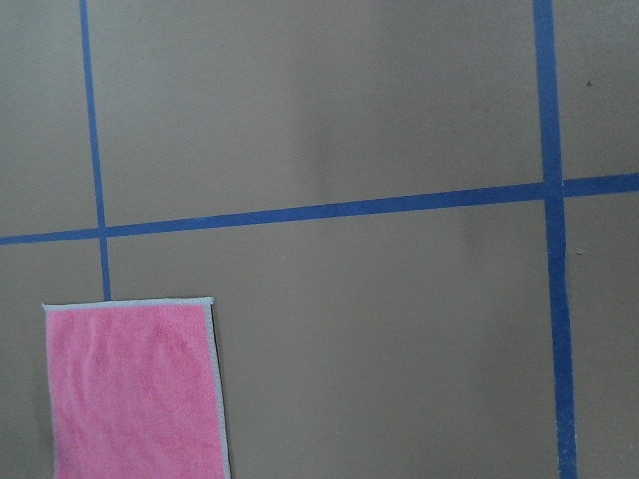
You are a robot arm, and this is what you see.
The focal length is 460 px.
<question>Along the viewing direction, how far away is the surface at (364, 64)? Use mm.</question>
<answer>roughly 320 mm</answer>
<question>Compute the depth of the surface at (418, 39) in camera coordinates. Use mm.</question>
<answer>roughly 302 mm</answer>
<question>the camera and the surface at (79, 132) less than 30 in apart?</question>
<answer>yes</answer>
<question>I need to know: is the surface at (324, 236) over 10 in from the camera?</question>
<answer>yes</answer>
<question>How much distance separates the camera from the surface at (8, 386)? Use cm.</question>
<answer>roughly 53.5 cm</answer>
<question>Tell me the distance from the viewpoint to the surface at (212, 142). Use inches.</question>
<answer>roughly 15.1 in</answer>
